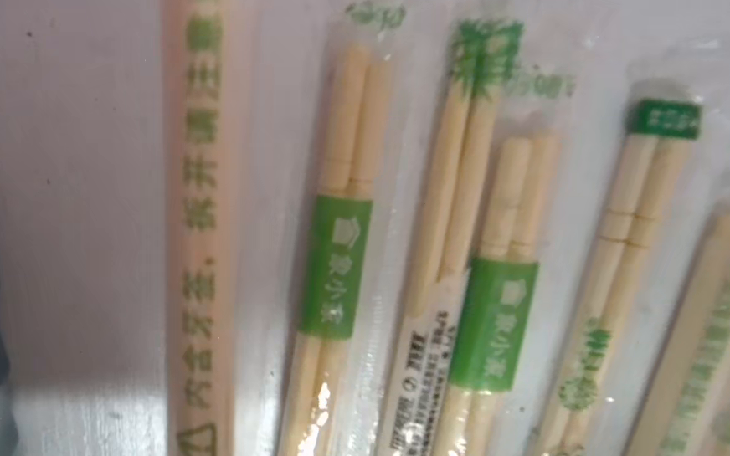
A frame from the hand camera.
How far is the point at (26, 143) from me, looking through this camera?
around 0.097 m
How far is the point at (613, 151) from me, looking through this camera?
around 0.132 m
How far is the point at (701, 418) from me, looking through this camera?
around 0.148 m
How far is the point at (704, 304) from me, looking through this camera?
around 0.142 m
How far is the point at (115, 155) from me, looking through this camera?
around 0.103 m
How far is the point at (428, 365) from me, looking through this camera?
around 0.129 m
